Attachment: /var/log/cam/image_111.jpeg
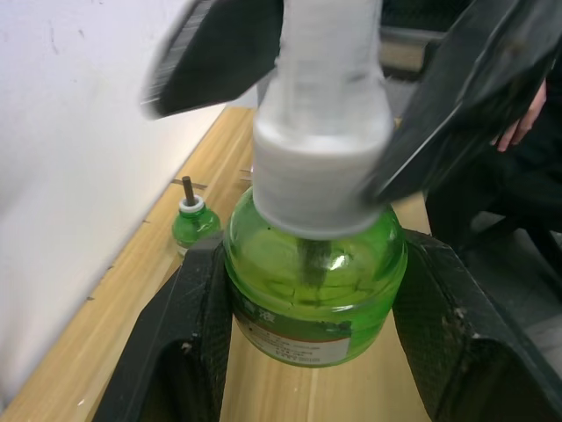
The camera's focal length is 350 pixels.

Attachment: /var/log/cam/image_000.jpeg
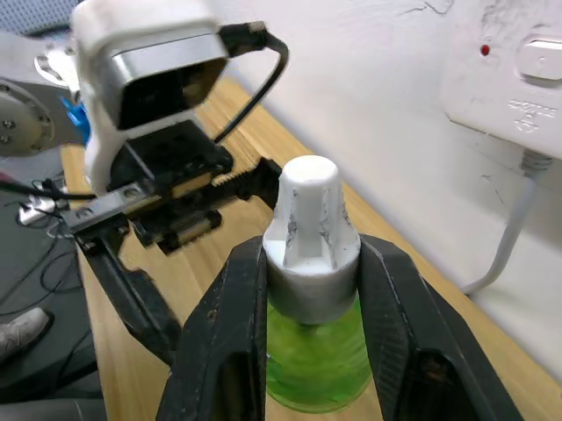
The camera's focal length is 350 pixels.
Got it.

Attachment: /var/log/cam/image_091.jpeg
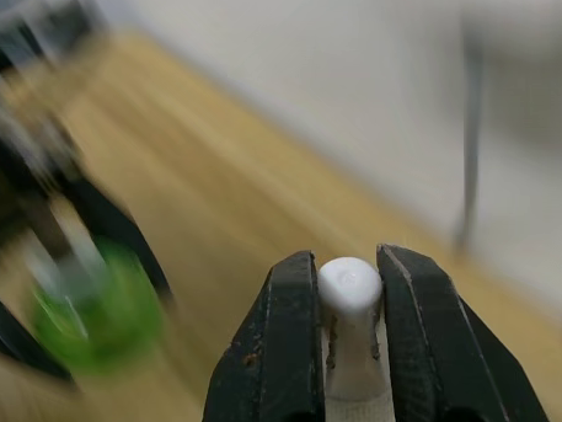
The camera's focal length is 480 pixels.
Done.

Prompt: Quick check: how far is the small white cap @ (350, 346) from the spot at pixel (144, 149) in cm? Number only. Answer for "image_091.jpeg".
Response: 38.0

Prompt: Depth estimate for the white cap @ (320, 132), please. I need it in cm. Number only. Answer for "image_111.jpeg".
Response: 5.4

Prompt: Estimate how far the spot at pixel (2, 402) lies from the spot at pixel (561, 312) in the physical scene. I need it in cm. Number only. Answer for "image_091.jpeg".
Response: 33.9

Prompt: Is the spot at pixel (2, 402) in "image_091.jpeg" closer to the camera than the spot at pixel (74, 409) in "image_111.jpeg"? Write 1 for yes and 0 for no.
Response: 0

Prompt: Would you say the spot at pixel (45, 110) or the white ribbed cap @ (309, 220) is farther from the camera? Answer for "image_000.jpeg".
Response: spot at pixel (45, 110)

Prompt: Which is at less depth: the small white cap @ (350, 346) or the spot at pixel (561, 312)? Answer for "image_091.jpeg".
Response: small white cap @ (350, 346)

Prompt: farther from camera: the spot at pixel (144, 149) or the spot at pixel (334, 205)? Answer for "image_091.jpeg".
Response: spot at pixel (144, 149)

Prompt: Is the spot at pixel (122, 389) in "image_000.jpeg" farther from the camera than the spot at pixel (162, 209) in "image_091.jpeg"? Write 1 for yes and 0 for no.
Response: 0

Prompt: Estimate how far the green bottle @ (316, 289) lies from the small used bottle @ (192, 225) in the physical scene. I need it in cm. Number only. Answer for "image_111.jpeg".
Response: 25.3

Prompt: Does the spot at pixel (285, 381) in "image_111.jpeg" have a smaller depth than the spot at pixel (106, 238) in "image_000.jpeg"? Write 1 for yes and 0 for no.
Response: 0

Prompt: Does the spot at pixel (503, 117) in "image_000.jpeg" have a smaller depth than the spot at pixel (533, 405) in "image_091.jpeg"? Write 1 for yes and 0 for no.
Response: 0

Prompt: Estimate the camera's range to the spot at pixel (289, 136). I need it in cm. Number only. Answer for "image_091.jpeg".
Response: 41.7

